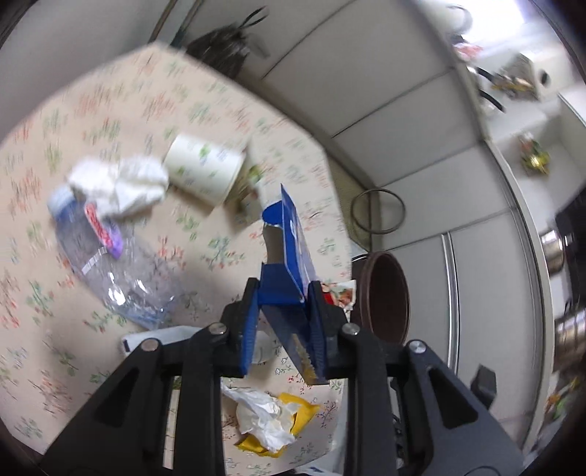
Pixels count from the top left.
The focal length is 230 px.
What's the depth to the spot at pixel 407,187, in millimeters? 954 mm.
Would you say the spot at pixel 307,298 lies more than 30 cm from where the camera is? No.
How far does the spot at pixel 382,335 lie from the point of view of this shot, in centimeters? 51.3 cm.
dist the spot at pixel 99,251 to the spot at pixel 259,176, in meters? 0.193 m.
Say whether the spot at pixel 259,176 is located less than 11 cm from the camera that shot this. No.
